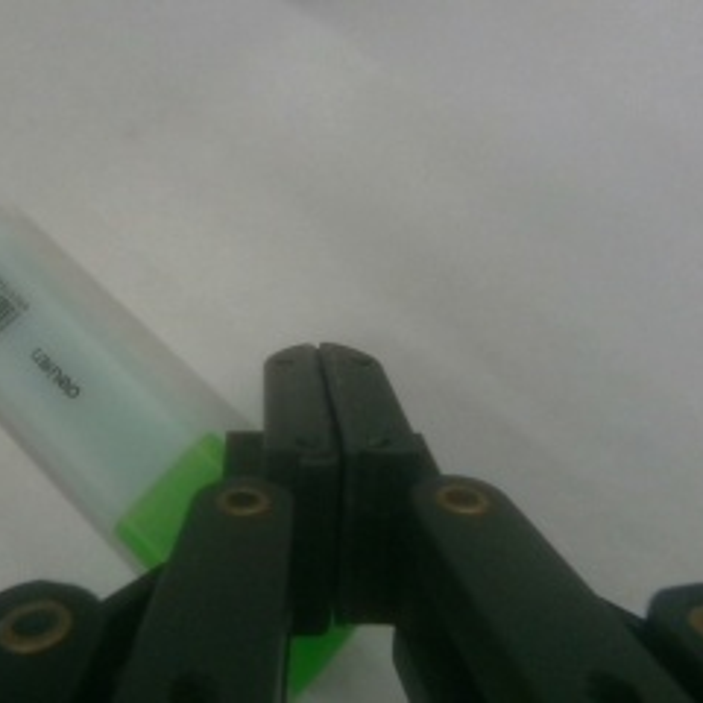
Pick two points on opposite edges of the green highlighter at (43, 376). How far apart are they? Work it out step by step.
Actual size ≈ 3.4 cm
Edges: (1, 419), (119, 301)
Apparent size = √((119 − 1)² + (419 − 301)²) = 167 px
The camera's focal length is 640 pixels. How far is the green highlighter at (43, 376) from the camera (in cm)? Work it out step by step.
Depth = focal length × actual size / apparent size = 640 × 3.4 / 167 = 13.0 cm
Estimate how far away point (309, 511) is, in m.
0.077
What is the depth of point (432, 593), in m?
0.065
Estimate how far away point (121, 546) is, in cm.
12.1
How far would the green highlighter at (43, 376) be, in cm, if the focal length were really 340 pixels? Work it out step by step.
Depth = focal length × actual size / apparent size = 340 × 3.4 / 167 = 6.9 cm
